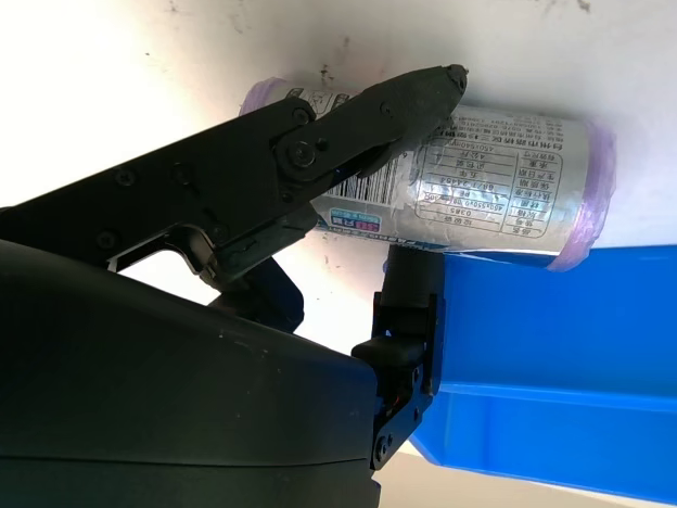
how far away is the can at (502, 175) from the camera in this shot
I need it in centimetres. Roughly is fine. approximately 12cm
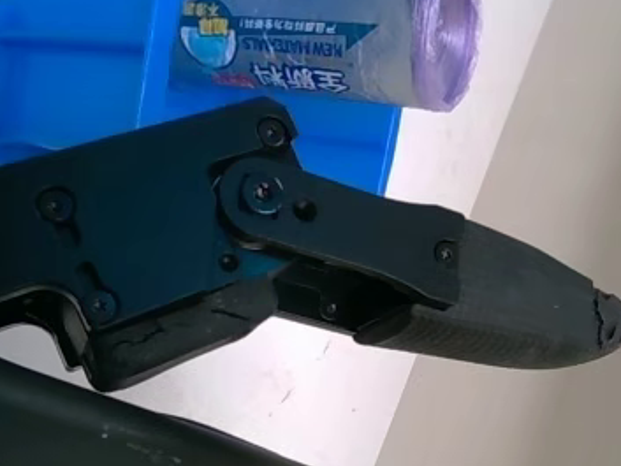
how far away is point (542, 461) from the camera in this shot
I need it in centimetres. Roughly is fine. approximately 72cm
